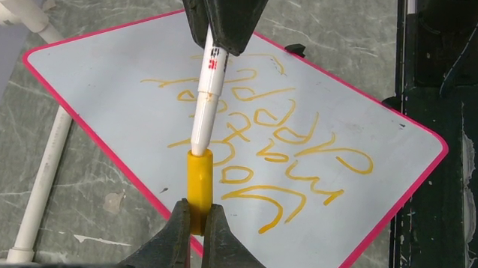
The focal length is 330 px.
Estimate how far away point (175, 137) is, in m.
0.314
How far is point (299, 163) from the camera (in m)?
0.307
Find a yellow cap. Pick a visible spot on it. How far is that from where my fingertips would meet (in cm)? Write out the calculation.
Where the fingertips would meet: pixel (204, 211), depth ≈ 14.9 cm
Yellow cap: pixel (199, 180), depth ≈ 13.5 cm
Forward = object depth − fingertip depth = 13.5 − 14.9 = -1.4 cm
Right of the fingertips ≈ -0.2 cm
Down from the fingertips ≈ -1.5 cm
Distance = √(forward² + right² + down²) = √((-1.4)² + (-0.2)² + (-1.5)²) = 2.1 cm
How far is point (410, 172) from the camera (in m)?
0.313
